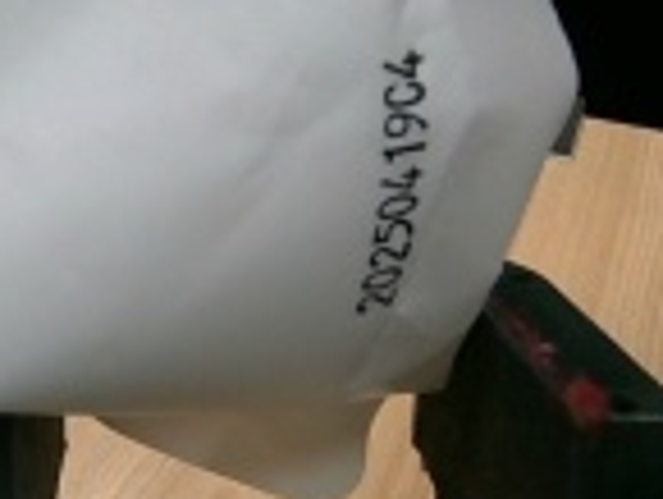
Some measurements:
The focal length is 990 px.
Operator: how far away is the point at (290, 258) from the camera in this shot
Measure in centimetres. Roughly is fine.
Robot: roughly 7 centimeters
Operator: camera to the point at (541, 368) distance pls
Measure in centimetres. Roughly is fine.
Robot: roughly 8 centimeters
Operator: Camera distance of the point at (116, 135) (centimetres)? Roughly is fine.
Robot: roughly 6 centimeters
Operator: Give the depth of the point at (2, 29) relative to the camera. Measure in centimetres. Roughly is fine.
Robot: roughly 6 centimeters
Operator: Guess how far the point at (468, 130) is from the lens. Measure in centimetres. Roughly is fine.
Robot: roughly 7 centimeters
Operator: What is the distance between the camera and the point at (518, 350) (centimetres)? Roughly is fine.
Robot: roughly 8 centimeters
